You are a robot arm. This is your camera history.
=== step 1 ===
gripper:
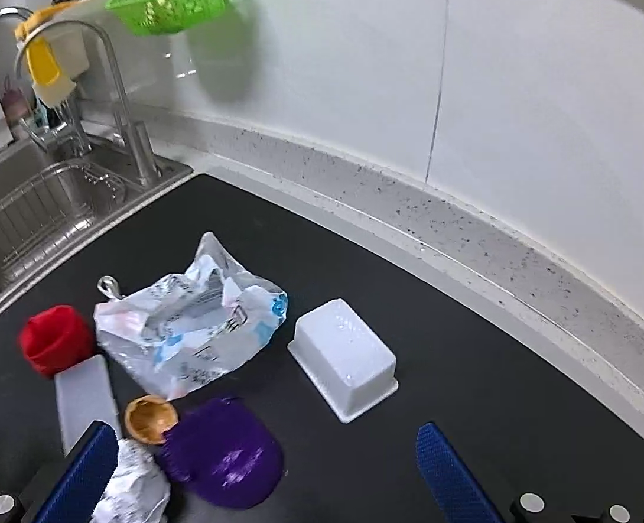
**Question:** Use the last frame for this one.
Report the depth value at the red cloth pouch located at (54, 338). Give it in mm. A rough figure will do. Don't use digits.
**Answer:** two hundred twenty-five millimetres

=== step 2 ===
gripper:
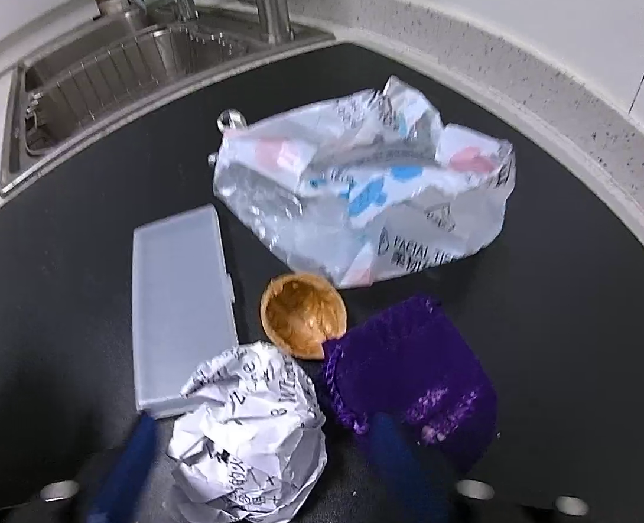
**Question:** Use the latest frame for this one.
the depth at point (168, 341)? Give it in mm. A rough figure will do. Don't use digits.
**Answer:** one hundred forty-eight millimetres

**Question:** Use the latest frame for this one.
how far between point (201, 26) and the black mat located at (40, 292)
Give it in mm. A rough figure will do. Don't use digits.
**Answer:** four hundred ninety millimetres

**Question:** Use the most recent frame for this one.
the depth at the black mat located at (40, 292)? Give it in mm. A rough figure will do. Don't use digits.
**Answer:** one hundred seventy-one millimetres

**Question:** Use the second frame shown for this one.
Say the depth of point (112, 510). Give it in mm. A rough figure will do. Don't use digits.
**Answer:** fifty-eight millimetres

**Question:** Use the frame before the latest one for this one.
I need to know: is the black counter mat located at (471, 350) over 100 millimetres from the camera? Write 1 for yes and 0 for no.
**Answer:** 1

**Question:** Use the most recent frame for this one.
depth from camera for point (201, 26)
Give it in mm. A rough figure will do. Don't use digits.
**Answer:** four hundred sixty-four millimetres

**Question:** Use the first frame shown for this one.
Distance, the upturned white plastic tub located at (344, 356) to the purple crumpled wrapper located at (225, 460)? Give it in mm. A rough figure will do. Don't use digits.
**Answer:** one hundred three millimetres

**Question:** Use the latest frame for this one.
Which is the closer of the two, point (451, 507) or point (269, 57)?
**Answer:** point (451, 507)

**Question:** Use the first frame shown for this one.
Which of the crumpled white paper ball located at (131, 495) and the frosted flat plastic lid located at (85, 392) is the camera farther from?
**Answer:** the frosted flat plastic lid

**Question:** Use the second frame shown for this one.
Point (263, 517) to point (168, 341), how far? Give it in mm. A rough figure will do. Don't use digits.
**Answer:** eighty-eight millimetres

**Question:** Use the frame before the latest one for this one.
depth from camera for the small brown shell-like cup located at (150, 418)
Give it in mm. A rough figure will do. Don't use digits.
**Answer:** two hundred fifteen millimetres

